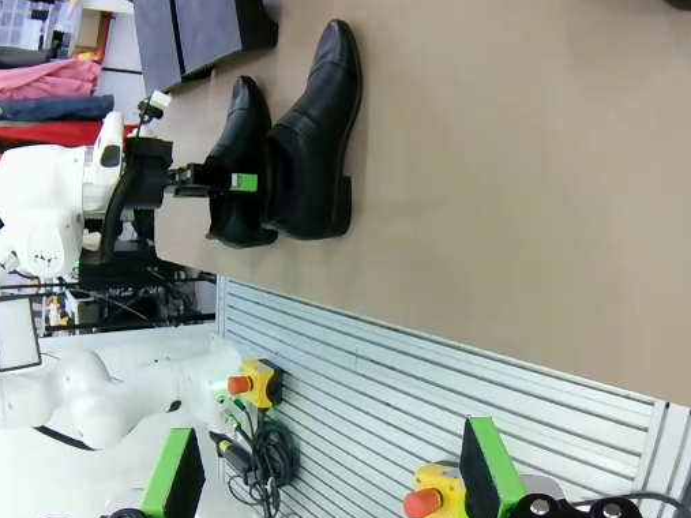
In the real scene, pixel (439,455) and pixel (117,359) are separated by 96.8 centimetres, point to point.
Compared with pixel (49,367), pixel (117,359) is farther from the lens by 40.9 centimetres.
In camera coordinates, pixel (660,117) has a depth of 31.7 centimetres.
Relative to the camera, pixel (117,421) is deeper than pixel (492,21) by 41.3 centimetres.
